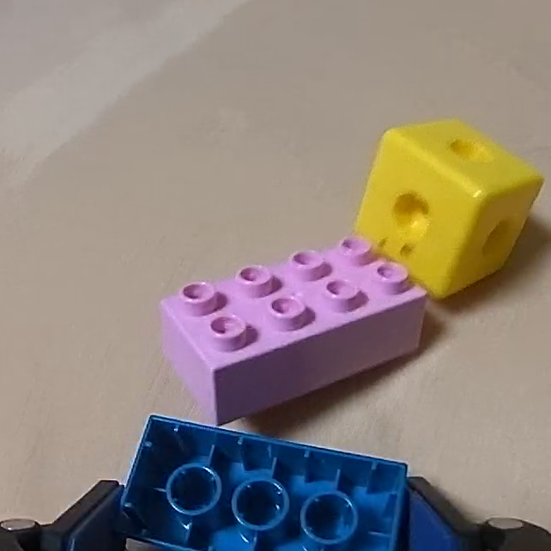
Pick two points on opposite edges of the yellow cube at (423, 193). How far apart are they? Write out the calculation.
Actual span ≈ 5.0 cm
Opposite edges: (372, 160), (513, 251)
Span in the image = √((513 - 372)² + (251 - 160)²) = 168 px
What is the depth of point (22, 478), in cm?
17.3
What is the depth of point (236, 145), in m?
0.24
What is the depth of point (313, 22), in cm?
28.9
